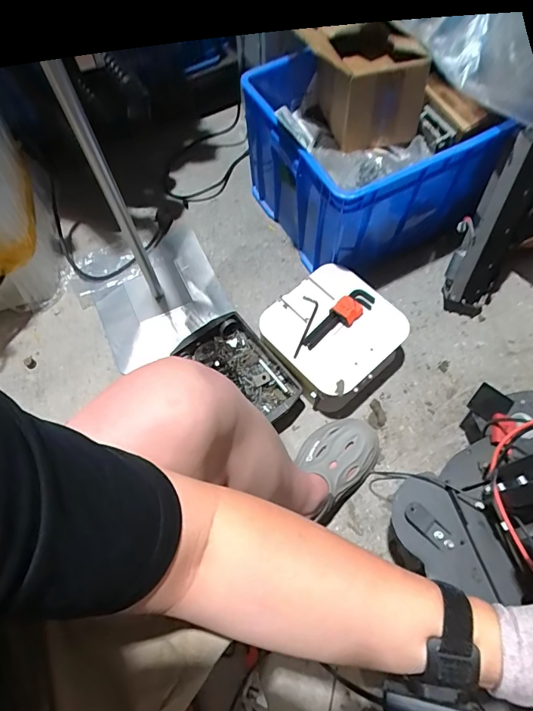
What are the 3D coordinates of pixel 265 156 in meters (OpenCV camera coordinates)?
(-0.003, -0.491, 1.040)

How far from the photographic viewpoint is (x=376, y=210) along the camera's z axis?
0.832 meters

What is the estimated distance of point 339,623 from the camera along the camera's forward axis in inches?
11.74

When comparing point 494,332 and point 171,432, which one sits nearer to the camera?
point 171,432

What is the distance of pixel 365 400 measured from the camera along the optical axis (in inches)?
35.45

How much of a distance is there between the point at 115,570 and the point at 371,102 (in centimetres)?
88.6

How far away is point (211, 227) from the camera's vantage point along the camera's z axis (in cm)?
112.5

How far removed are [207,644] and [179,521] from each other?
0.165 m

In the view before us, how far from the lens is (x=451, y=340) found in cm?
95.4

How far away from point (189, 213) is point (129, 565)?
1.031 metres

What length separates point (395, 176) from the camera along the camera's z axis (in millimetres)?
765

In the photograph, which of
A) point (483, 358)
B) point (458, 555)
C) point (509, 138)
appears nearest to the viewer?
point (458, 555)

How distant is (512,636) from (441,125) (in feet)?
2.964

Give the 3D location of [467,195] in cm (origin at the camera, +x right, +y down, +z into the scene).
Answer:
(45.0, -35.9, 94.3)

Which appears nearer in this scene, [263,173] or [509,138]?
[509,138]

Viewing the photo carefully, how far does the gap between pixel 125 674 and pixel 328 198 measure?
0.781 metres

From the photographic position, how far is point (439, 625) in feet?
0.988

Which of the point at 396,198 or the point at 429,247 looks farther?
the point at 429,247

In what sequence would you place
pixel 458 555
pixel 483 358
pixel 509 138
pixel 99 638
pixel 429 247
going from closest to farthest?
pixel 99 638
pixel 458 555
pixel 509 138
pixel 483 358
pixel 429 247

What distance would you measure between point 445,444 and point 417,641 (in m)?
0.613

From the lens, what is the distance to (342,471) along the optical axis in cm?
75.3

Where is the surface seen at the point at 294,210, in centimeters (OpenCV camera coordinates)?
(6.7, -34.5, 100.0)

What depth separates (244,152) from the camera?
1.209 metres
